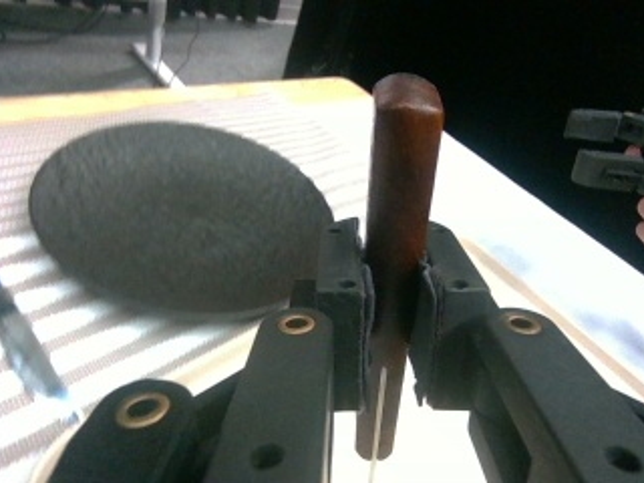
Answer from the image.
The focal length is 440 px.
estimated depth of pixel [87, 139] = 33 cm
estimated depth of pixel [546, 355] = 6 cm
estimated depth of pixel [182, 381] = 24 cm
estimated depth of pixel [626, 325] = 42 cm
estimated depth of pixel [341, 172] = 45 cm
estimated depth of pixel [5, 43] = 155 cm
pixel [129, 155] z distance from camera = 34 cm
